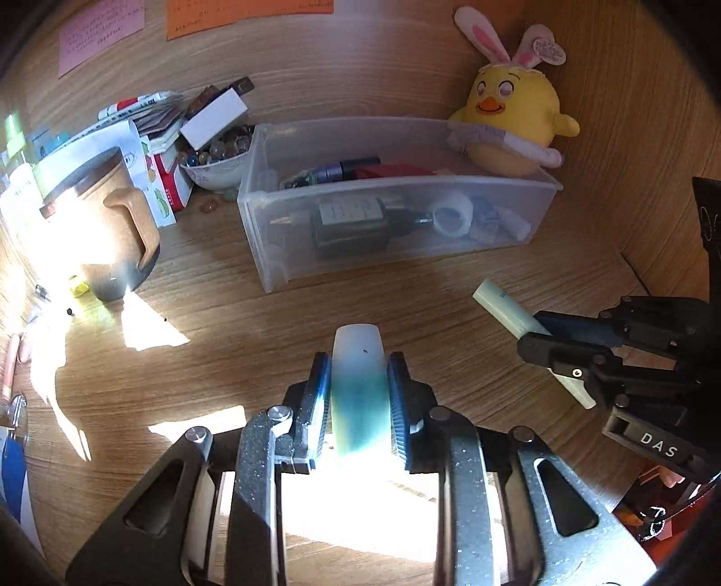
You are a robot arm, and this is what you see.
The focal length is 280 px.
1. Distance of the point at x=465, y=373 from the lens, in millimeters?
154 mm
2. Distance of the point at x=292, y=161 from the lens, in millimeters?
269 mm
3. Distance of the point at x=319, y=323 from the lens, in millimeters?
176 mm
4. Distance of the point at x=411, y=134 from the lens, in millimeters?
278 mm
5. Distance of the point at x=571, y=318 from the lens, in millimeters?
124 mm
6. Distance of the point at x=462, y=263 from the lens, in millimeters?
217 mm
